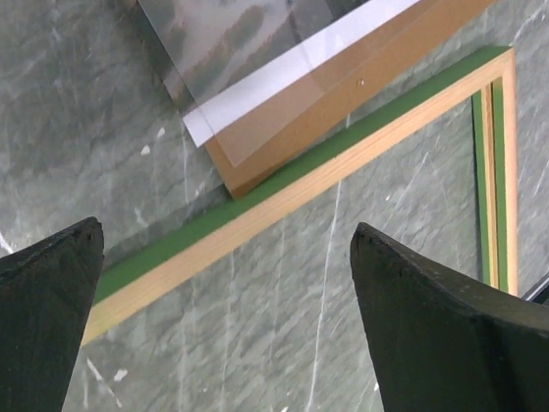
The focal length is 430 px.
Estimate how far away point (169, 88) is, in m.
0.183
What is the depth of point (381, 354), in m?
0.115
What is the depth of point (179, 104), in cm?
18.8
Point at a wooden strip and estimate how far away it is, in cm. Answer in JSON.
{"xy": [191, 249], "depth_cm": 19.9}
